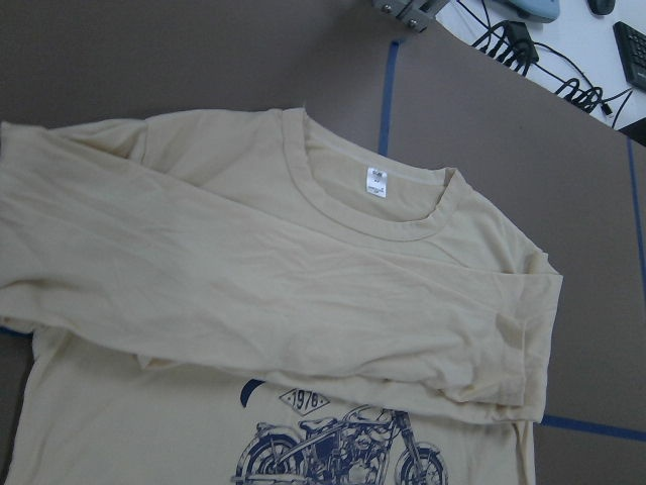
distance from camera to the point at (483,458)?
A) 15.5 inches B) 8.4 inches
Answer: A) 15.5 inches
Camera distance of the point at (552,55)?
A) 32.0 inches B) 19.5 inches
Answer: A) 32.0 inches
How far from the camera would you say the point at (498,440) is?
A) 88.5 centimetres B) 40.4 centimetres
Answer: B) 40.4 centimetres
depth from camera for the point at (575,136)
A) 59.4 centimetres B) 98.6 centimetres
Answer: A) 59.4 centimetres
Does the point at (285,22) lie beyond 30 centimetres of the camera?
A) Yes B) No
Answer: A) Yes
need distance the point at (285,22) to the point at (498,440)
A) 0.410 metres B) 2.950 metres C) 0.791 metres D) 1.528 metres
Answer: A) 0.410 metres
